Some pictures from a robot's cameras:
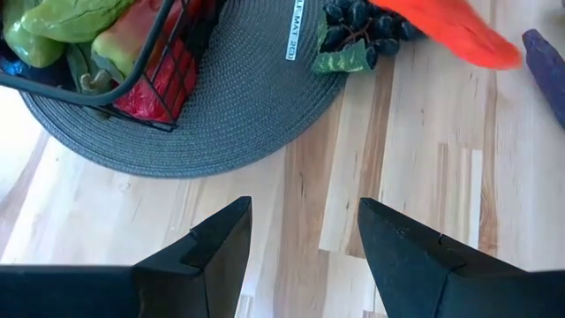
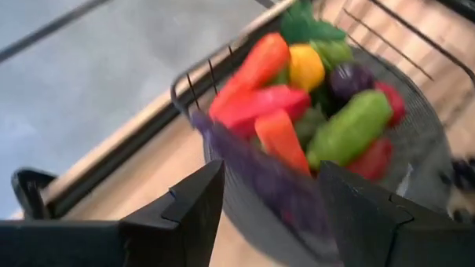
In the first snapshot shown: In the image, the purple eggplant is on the right.
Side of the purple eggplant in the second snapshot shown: right.
